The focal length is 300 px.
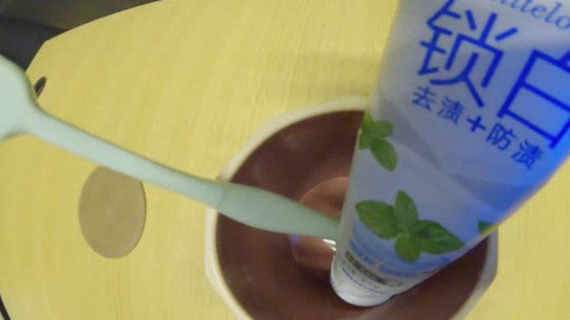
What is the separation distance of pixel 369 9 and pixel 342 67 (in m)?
0.095

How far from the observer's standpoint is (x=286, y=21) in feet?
0.843

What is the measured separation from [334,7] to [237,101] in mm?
152

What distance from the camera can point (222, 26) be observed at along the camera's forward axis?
27.1cm

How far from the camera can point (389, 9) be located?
0.245m

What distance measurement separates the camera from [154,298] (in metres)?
0.197

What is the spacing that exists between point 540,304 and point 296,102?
0.282 m

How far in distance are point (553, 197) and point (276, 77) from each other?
0.866ft

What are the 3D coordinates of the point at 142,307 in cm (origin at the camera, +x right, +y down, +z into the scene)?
(-13.4, 13.9, 19.7)

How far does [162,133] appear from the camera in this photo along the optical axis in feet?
0.788

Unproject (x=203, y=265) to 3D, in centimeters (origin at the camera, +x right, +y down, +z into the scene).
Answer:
(-6.6, 8.8, 19.9)

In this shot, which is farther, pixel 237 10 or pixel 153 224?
pixel 237 10

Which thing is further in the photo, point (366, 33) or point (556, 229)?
point (366, 33)

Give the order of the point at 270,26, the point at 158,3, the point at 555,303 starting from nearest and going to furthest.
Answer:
1. the point at 555,303
2. the point at 270,26
3. the point at 158,3

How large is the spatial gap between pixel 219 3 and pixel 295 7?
0.099m

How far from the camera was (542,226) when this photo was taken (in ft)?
0.501

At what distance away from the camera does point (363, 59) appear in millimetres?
228

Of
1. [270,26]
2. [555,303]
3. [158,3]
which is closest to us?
[555,303]

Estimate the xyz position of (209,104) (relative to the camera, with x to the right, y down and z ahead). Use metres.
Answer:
(-0.067, -0.054, 0.239)

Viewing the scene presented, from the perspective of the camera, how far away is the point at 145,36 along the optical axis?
29.5 cm

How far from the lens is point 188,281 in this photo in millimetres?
197

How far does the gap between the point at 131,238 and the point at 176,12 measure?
294mm

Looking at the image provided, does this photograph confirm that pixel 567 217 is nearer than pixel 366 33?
Yes
